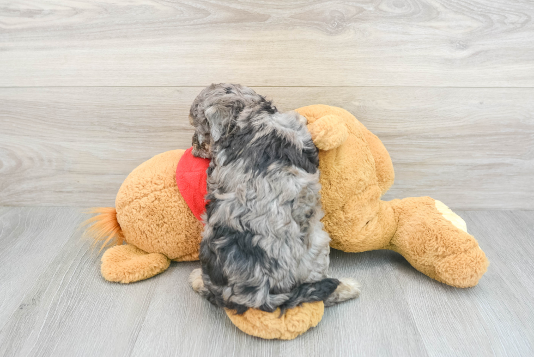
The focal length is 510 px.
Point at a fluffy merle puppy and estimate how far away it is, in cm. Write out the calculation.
Pixel: (260, 206)
Edges: (234, 85), (283, 309)
Size in pixels = √((283 - 234)² + (309 - 85)²) = 229 px
Real size ≈ 26.3 cm
Distance from the camera = focal length × real size / size in pixels = 510 × 26.3 / 229 = 58.6 cm
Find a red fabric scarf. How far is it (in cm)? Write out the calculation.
Pixel: (193, 181)
Edges: (188, 148), (199, 220)
Size in pixels = √((199 - 188)² + (220 - 148)²) = 73 px
Real size ≈ 9.6 cm
Distance from the camera = focal length × real size / size in pixels = 510 × 9.6 / 73 = 67.1 cm
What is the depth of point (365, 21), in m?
0.744
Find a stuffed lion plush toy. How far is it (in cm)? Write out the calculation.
Pixel: (345, 206)
Edges: (86, 222), (462, 219)
Size in pixels = √((462 - 86)² + (222 - 219)²) = 376 px
Real size ≈ 50.9 cm
Distance from the camera = focal length × real size / size in pixels = 510 × 50.9 / 376 = 69.0 cm
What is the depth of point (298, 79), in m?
0.773
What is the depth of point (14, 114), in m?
0.834
